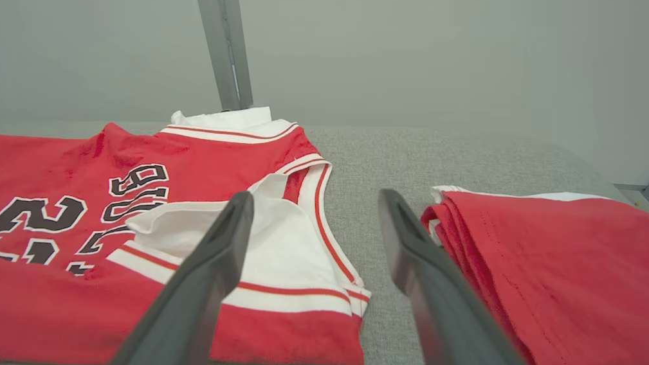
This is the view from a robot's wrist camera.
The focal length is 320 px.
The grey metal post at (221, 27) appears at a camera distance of 54.5 cm.
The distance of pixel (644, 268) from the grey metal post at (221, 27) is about 61.3 cm.
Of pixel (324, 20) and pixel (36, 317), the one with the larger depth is pixel (324, 20).
